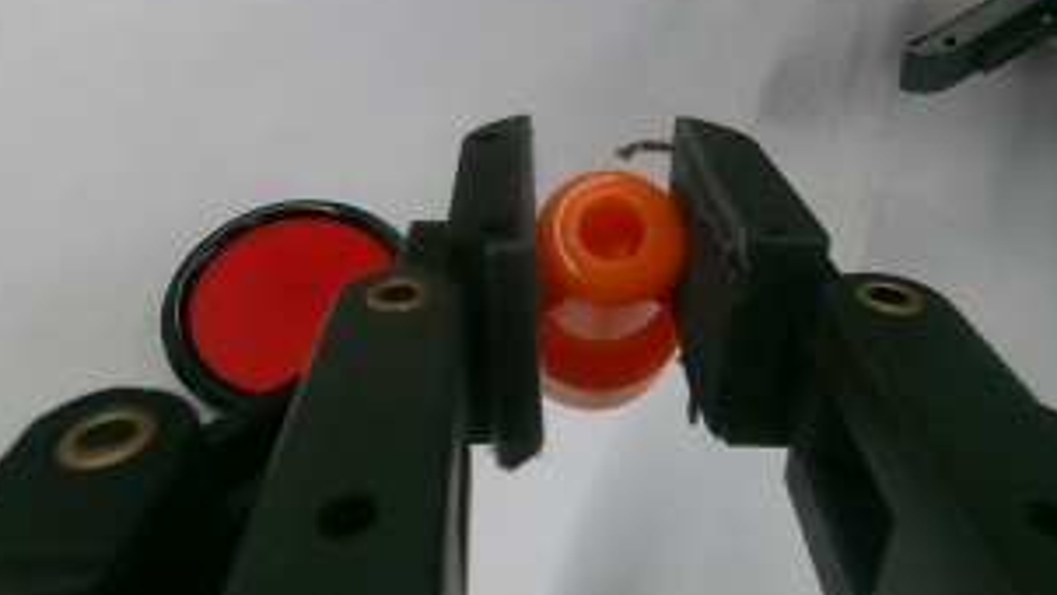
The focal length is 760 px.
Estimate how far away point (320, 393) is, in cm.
6.4
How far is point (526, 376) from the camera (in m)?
0.09
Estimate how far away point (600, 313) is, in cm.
10.3
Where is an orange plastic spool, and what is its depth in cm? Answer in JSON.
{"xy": [607, 218], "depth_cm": 10.5}
